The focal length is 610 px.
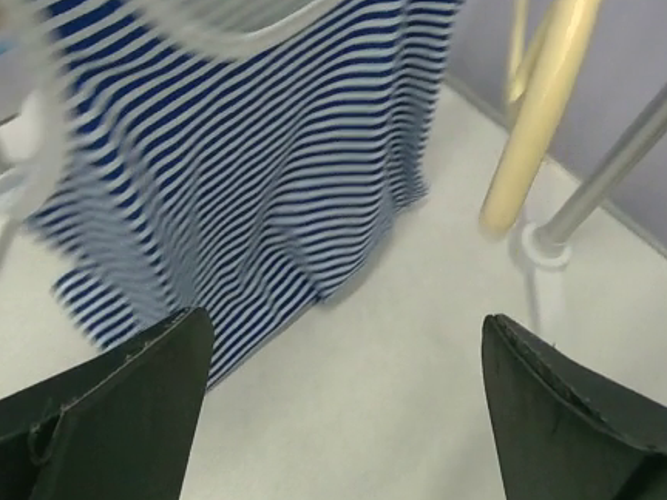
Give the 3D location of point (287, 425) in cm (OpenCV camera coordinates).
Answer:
(-3.7, 14.4, 49.9)

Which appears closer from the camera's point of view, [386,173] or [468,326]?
[386,173]

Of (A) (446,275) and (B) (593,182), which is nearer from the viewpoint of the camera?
(B) (593,182)

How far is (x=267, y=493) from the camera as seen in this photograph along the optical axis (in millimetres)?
472

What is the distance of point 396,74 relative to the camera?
1.367 feet

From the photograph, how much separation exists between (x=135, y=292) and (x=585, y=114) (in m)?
0.541

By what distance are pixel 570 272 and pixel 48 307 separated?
496mm

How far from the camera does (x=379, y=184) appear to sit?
46.1cm

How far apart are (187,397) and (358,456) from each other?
38.8 cm

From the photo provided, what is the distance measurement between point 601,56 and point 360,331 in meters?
0.386

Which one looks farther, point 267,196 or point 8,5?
point 267,196

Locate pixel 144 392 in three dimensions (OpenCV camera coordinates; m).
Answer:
(-0.034, 0.026, 0.110)

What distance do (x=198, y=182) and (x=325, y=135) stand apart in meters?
0.113

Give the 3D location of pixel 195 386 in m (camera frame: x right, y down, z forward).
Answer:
(-0.032, 0.032, 0.142)

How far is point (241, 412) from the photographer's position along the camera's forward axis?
19.65 inches

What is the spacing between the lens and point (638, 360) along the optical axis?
579 millimetres

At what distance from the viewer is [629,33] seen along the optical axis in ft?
1.936

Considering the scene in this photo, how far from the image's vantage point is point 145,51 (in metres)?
0.264

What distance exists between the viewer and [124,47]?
25.4cm

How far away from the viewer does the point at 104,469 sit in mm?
94

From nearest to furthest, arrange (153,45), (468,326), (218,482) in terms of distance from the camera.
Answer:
1. (153,45)
2. (218,482)
3. (468,326)

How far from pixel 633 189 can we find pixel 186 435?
68.2 cm

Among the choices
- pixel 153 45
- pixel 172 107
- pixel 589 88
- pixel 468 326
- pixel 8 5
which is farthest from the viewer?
pixel 589 88
